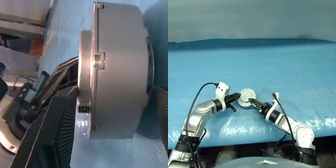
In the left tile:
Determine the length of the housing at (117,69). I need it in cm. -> Looks like 8.4 cm.
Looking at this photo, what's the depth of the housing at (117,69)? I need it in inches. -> I'd say 3.4 in.
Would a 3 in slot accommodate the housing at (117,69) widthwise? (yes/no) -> yes
